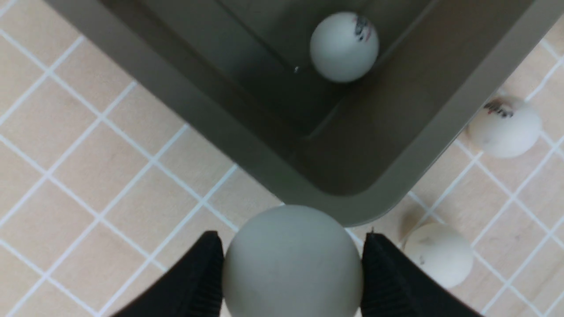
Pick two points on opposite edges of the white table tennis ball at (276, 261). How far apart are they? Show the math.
Actual size ≈ 3.7 cm
Endpoints: (224, 261), (360, 261)
Size in pixels = 360 - 224 = 136 px
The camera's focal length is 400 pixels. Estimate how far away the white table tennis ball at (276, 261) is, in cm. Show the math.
Distance = focal length × actual size / size in pixels = 400 × 3.7 / 136 = 10.9 cm
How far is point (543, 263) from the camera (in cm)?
28.3
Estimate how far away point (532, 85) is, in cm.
27.4
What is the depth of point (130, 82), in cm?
23.8
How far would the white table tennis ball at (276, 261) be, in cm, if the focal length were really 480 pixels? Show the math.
Distance = focal length × actual size / size in pixels = 480 × 3.7 / 136 = 13.1 cm
